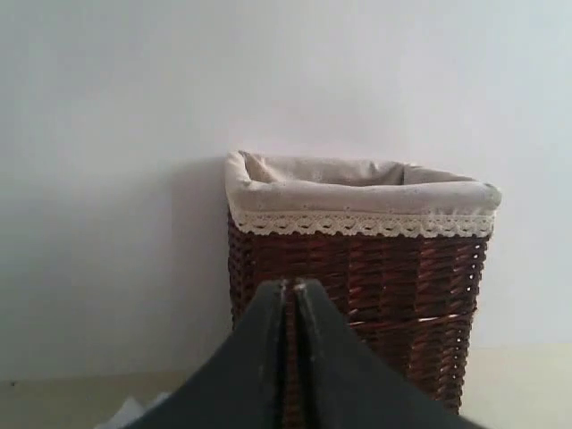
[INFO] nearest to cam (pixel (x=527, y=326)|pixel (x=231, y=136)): Pixel (x=231, y=136).
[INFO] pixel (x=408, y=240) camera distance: 488 mm.
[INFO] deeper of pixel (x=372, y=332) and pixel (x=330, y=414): Pixel (x=372, y=332).
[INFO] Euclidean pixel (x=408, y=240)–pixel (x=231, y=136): 308 mm.
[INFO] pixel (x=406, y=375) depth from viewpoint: 532 mm.
